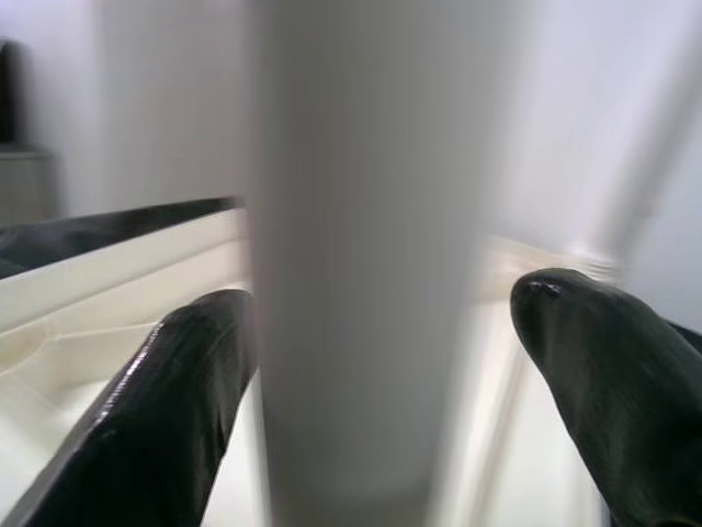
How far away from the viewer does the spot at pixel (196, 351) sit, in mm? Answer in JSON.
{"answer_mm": 66}

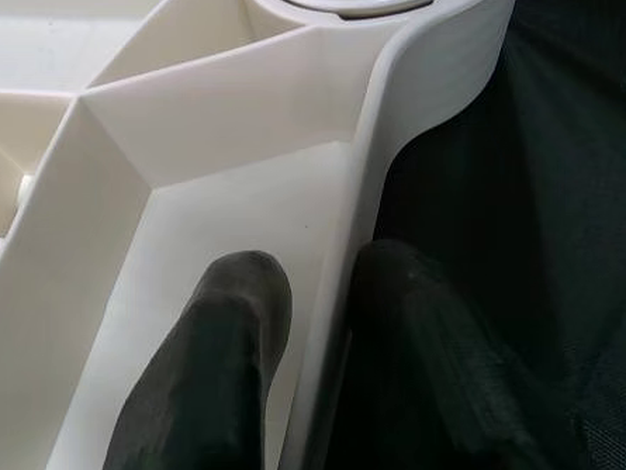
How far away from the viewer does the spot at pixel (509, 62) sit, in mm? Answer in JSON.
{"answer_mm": 126}

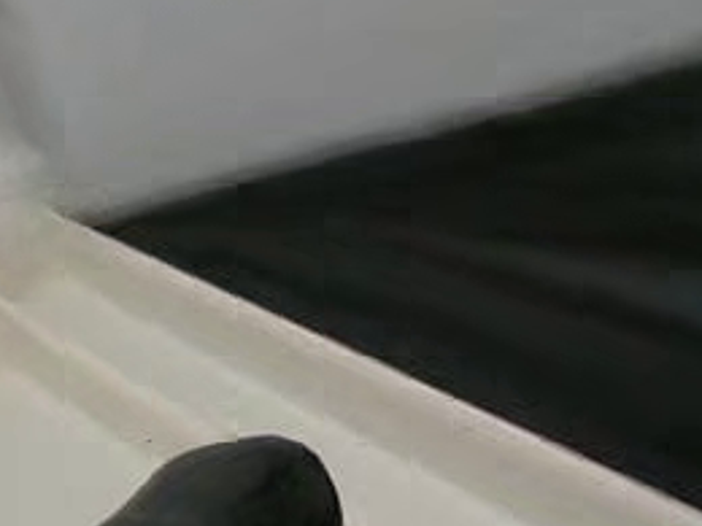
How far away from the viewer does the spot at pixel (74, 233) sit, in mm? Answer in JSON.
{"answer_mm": 524}

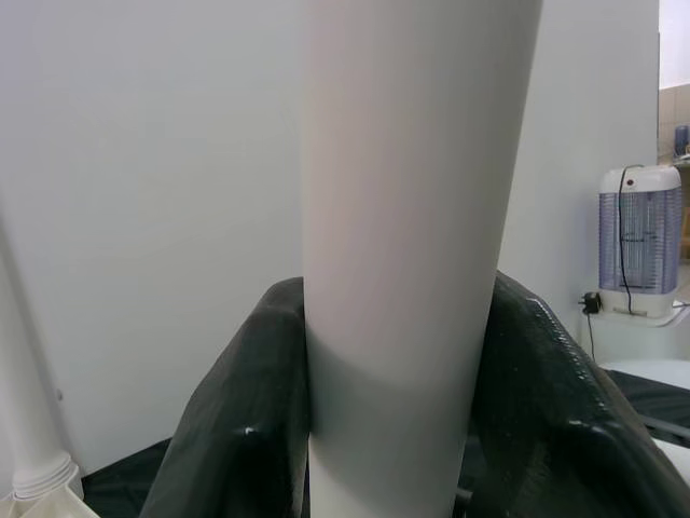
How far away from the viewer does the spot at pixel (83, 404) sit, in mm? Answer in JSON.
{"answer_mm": 493}

